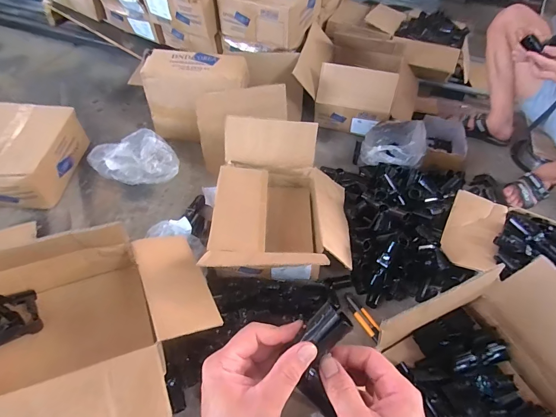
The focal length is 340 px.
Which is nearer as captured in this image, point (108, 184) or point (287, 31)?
point (108, 184)

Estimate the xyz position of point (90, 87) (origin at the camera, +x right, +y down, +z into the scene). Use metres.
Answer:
(-0.784, -0.507, 1.442)

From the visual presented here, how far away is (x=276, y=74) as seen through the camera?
128.0 centimetres

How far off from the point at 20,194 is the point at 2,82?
85.6cm

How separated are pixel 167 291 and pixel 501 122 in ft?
4.50

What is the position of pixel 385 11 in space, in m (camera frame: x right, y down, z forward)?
(0.510, -0.935, 1.629)

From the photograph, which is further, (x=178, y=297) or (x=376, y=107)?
(x=376, y=107)

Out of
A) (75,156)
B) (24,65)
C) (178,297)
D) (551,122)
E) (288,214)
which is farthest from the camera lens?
(24,65)

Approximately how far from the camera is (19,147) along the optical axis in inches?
40.59

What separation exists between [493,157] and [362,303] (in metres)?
0.84

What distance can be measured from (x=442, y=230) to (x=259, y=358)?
778 mm

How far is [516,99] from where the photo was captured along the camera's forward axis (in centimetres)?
136.4

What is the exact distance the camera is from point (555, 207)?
1.24 metres

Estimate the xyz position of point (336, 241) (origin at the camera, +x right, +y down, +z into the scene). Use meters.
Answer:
(0.147, 0.082, 0.865)

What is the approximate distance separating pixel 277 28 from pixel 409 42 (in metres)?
0.54

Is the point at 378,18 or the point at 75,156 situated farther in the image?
the point at 378,18

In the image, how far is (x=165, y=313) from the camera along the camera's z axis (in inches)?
27.39

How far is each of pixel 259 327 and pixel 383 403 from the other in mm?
122

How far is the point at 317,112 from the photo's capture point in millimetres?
1299

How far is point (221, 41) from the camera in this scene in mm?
1308

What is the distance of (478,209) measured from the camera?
0.97 meters

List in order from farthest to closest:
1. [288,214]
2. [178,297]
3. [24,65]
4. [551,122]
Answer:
1. [24,65]
2. [551,122]
3. [288,214]
4. [178,297]

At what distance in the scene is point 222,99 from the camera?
3.474ft
